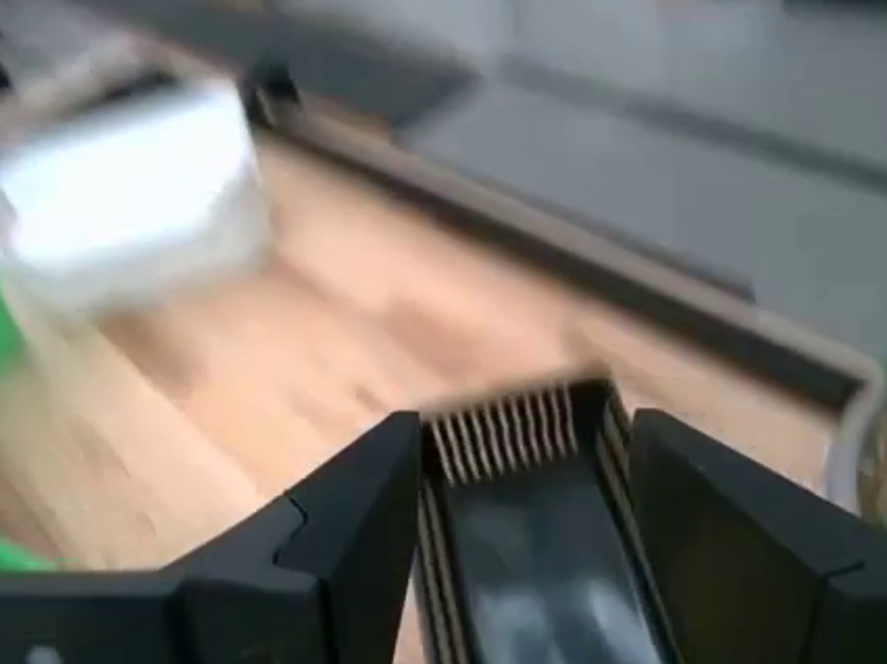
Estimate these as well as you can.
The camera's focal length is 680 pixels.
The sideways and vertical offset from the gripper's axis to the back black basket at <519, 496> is 19 mm right and 151 mm down.
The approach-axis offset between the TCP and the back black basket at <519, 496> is 201 mm.
